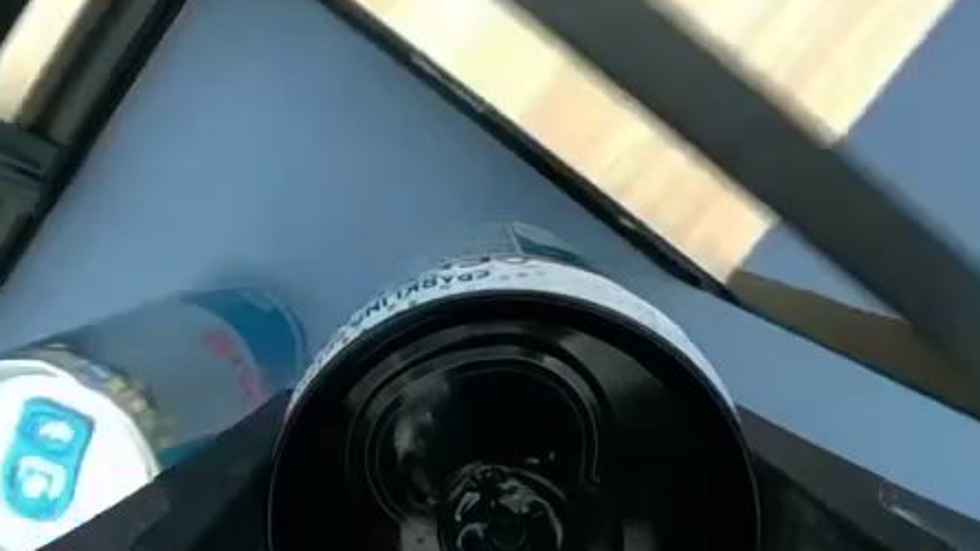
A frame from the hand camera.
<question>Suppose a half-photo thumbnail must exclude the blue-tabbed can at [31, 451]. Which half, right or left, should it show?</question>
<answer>right</answer>
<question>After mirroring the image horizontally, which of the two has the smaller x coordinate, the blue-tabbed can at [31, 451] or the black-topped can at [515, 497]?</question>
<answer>the black-topped can</answer>
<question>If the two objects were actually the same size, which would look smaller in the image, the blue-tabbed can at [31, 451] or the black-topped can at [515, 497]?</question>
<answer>the blue-tabbed can</answer>
